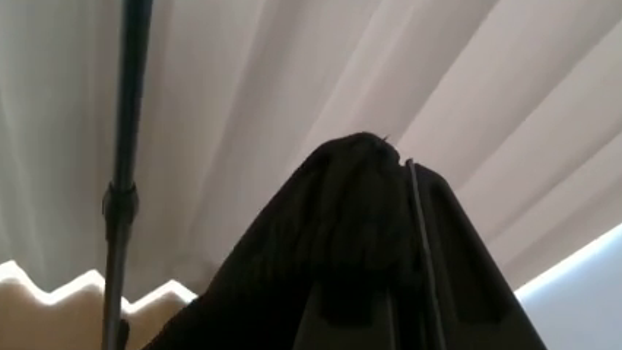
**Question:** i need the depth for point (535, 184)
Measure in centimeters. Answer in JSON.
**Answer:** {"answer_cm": 96.7}

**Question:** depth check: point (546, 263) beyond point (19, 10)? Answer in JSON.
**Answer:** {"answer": true}

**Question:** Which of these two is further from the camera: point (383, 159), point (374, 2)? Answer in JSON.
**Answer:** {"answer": "point (374, 2)"}

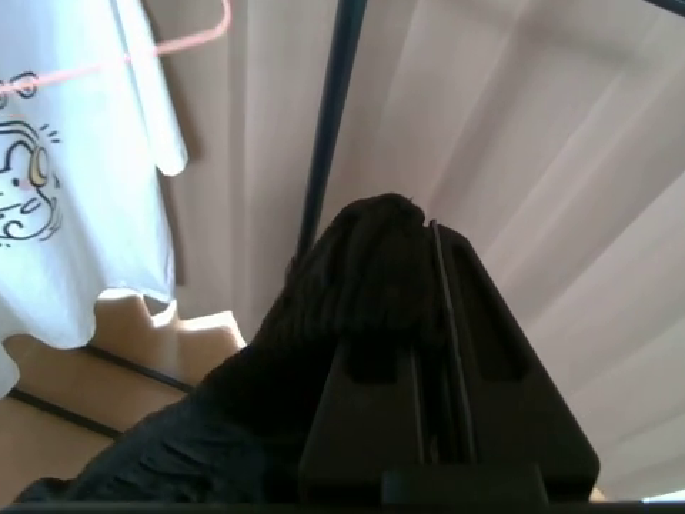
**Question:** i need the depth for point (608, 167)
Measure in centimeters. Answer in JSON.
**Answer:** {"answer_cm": 61.4}

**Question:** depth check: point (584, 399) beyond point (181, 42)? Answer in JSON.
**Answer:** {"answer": true}

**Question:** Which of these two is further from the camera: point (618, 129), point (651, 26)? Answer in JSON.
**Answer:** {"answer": "point (618, 129)"}

